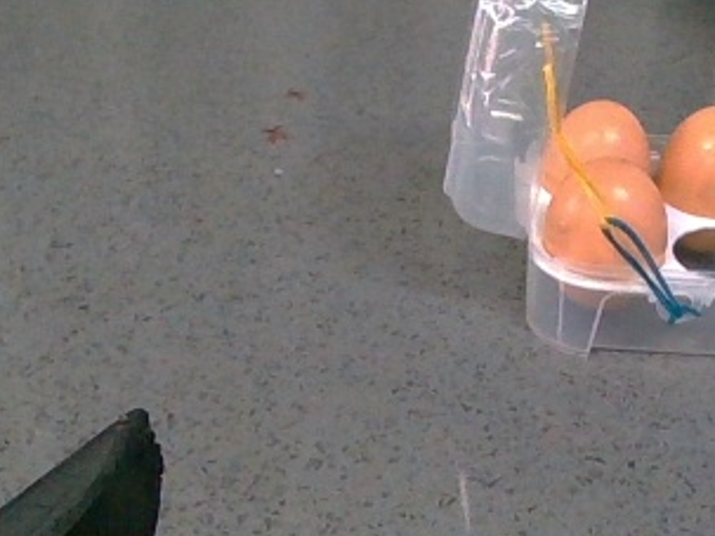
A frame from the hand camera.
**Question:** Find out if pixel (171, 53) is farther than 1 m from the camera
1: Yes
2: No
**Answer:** 2

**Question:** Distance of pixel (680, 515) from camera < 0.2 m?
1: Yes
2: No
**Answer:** 2

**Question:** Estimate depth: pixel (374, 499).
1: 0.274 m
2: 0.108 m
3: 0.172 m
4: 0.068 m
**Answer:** 1

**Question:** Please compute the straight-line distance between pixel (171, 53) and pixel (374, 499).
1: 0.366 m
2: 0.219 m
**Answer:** 1

